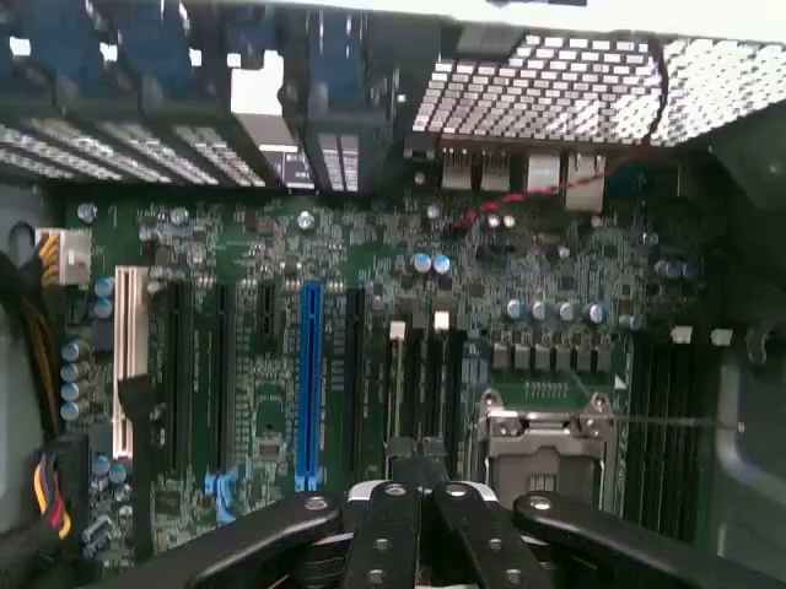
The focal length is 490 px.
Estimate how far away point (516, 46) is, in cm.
9.8
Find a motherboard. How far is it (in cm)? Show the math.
Position in the image: (310, 330)
Edges: (64, 381), (630, 363)
Size in the image = √((630 - 64)² + (381 - 363)²) = 566 px
Real size ≈ 26.8 cm
Depth = focal length · real size / size in the image = 490 · 26.8 / 566 = 23.2 cm
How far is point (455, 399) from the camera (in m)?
0.232
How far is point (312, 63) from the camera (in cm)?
11.0
